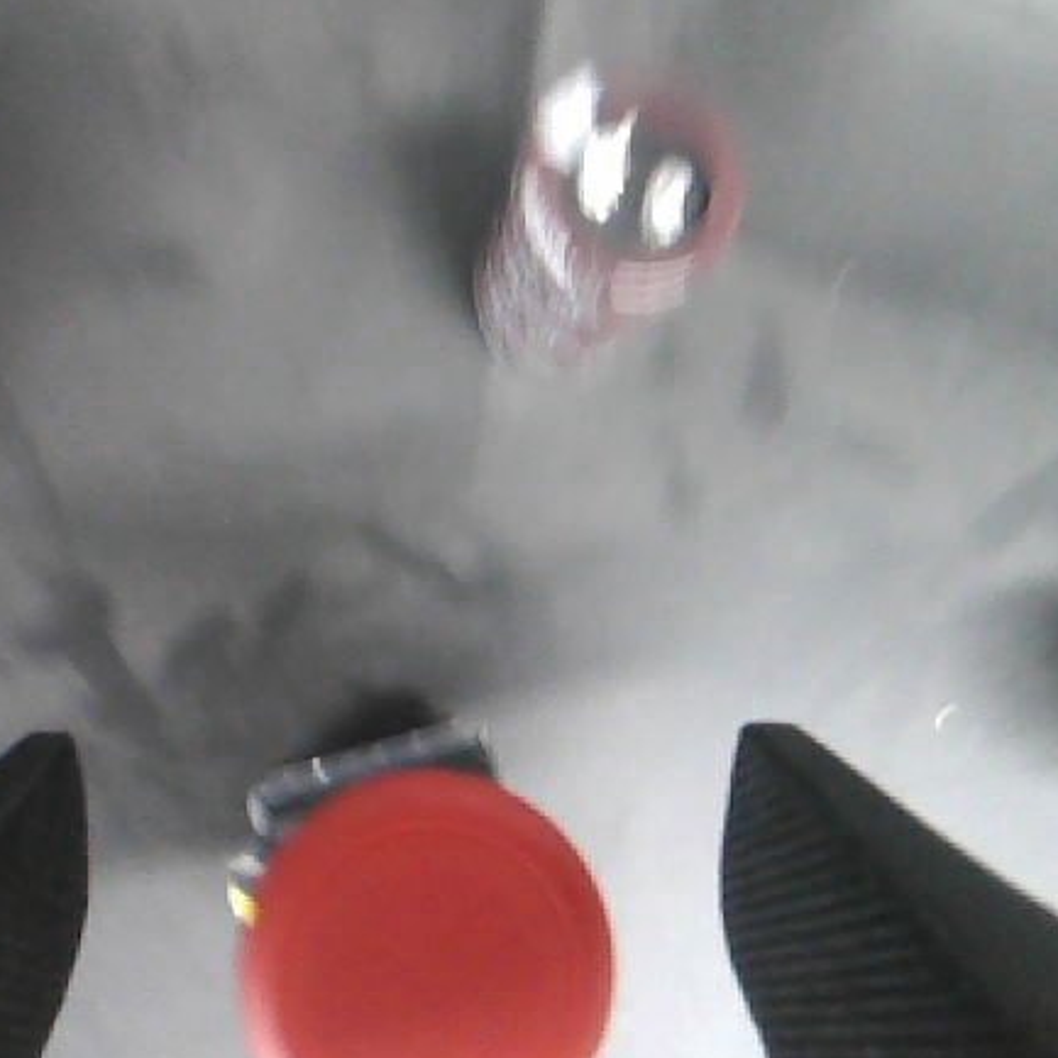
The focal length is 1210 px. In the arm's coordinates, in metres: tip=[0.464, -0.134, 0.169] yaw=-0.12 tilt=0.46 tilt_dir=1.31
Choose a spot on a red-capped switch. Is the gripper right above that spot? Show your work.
Red-capped switch: pixel (421, 978)
Going straight down, the gripper lands at: (405, 792)
Error right in the picture ≈ 0.002 m
Error up in the picture ≈ -0.019 m
Picture right, in the arm's axes = (cos(yaw), sin(yaw)) = (cos(-0.12), sin(-0.12)) = (0.993, -0.120)
Picture up, in the arm's axes = (-sin(yaw), cos(yaw)) = (0.120, 0.993)
Move = error right × picture right + error up × picture up = 0.002 × (0.993, -0.120) + (-0.019) × (0.120, 0.993) = (0.000, -0.019) m
Target = tip + move = (0.464, -0.134) + (0.000, -0.019) = (0.464, -0.153) m
Length of the move = √(0.000² + (-0.019)²) = 0.019 m
Lined up (within 0.02 m)? 0.019 < 0.02, so yes
